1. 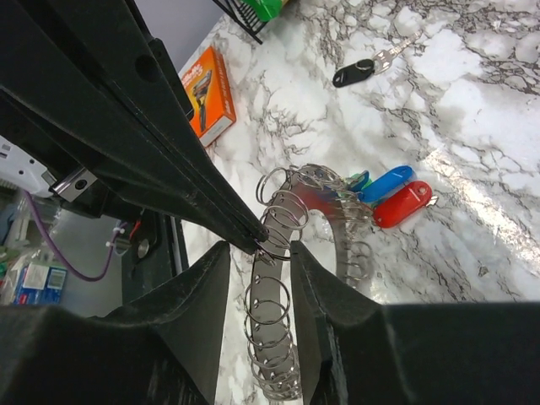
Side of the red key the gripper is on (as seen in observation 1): left
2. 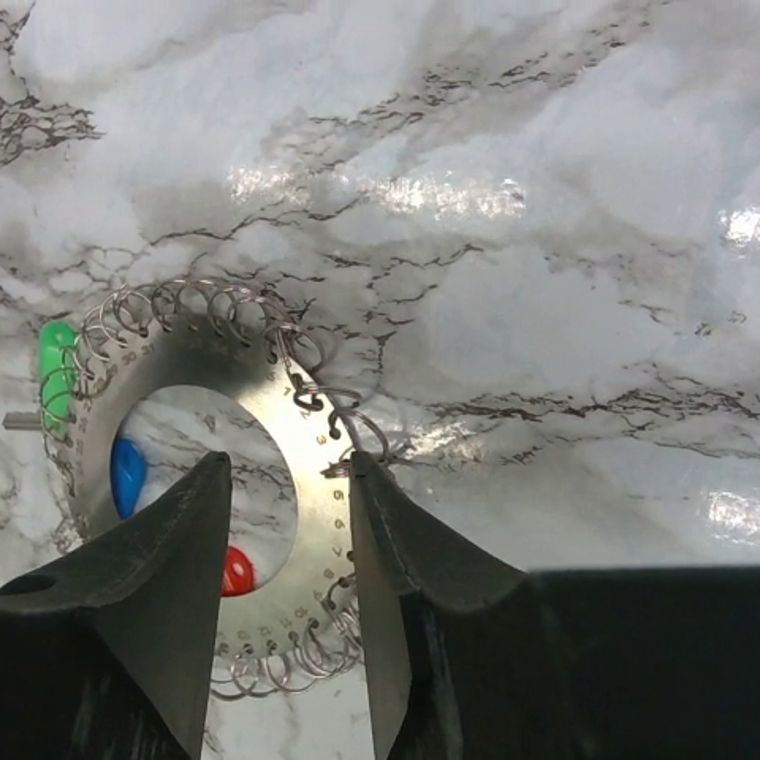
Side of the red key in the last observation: left.
